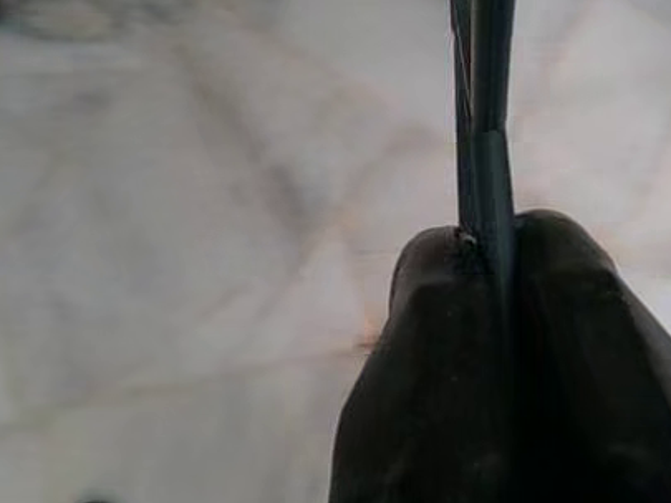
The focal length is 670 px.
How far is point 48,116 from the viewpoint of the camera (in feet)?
2.763

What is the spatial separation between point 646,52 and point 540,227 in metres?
0.766

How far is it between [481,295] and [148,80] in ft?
2.687

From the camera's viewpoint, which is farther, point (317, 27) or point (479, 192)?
point (317, 27)

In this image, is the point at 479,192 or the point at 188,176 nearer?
the point at 479,192

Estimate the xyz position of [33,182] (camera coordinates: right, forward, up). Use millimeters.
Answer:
(-359, 830, 82)

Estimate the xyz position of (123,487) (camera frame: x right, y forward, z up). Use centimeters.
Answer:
(-20.6, 67.5, -23.1)

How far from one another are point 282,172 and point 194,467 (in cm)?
32.0

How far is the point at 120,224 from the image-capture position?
0.790m

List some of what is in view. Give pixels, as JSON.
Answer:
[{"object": "dark hanger", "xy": [491, 32]}]

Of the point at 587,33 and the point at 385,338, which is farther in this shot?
the point at 587,33

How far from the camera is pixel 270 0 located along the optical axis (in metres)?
0.818

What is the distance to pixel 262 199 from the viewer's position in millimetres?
748

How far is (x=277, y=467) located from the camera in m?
0.651

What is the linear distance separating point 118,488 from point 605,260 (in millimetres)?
689

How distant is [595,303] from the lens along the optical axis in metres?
0.065

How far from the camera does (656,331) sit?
0.213ft

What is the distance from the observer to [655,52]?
2.399 feet
